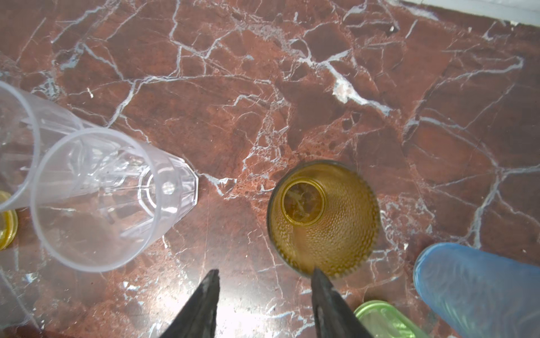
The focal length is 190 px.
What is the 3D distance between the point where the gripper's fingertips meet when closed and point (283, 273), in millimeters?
122

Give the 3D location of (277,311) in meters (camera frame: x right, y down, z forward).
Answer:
(0.016, 0.140, 0.202)

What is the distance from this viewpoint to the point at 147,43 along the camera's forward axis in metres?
0.213

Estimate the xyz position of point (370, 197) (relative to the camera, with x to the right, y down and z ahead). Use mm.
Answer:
(72, 17, 127)

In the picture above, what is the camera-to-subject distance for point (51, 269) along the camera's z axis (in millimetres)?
212

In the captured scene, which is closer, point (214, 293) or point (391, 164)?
point (214, 293)

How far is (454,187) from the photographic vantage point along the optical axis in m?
0.198

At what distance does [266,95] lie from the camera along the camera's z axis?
207 mm

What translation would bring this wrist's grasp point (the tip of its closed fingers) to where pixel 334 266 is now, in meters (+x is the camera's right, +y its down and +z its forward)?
(0.051, 0.012, 0.038)

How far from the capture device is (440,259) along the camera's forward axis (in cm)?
17.6

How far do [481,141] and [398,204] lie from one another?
0.104 metres

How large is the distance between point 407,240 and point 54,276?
386 mm

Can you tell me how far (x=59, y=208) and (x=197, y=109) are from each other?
0.136 m

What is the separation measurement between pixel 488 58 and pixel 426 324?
267 mm

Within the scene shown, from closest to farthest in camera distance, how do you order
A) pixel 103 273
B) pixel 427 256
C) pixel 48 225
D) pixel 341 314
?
pixel 341 314
pixel 48 225
pixel 427 256
pixel 103 273

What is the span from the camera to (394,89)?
0.203m

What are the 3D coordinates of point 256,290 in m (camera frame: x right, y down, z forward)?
(-0.007, 0.120, 0.203)

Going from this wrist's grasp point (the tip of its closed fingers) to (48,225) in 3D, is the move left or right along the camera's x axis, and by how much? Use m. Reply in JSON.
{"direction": "left", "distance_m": 0.139}

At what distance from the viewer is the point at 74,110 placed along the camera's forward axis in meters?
0.215

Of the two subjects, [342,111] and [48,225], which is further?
[342,111]

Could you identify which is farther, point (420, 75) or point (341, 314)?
point (420, 75)

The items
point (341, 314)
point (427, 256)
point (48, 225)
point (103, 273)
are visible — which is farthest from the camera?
point (103, 273)

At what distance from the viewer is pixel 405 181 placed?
200mm

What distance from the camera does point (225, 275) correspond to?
205 mm

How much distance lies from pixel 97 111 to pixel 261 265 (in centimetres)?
24.2

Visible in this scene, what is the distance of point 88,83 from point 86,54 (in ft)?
0.104

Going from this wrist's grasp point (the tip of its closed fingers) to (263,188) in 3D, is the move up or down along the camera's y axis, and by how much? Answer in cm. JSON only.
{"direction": "up", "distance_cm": 3.2}
